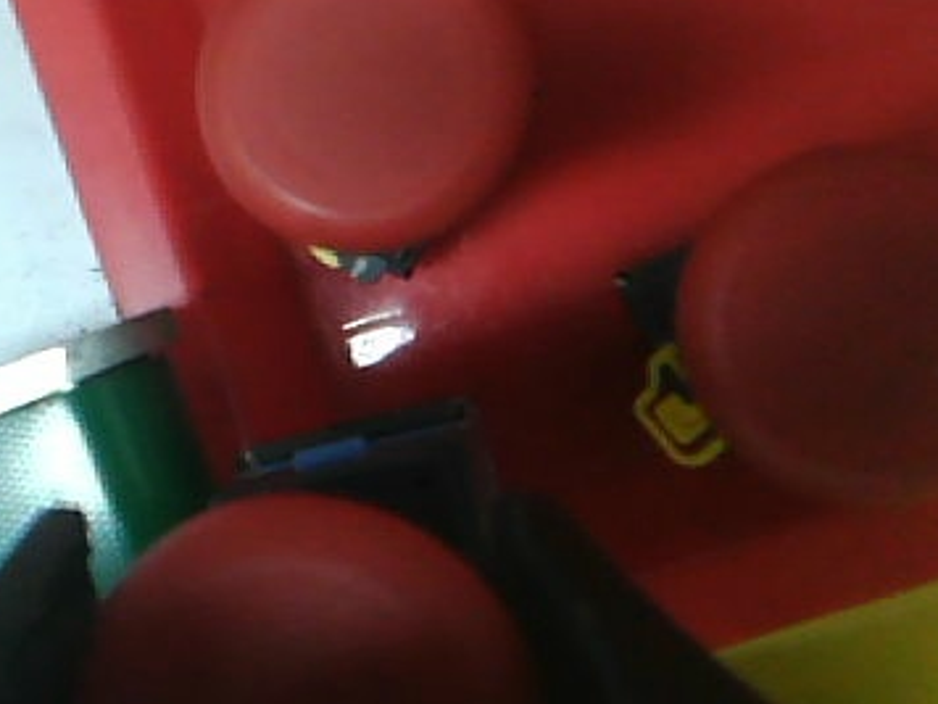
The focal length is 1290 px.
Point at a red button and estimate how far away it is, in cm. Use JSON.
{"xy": [362, 90], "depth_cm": 14.5}
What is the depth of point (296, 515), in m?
0.097
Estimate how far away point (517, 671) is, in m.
0.092
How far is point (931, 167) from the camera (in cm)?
13.8
